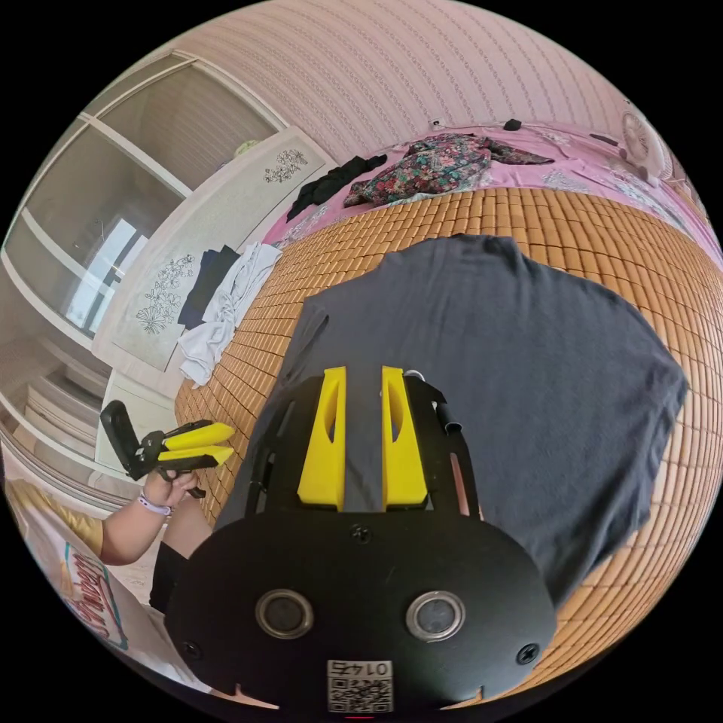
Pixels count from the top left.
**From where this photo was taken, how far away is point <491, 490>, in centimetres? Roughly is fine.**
14 centimetres

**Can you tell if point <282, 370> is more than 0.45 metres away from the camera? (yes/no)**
No

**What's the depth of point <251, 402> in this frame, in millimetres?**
368 millimetres

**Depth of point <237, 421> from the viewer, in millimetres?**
369 millimetres

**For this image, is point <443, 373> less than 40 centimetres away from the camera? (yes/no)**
Yes

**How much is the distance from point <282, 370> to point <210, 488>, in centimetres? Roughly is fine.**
32 centimetres

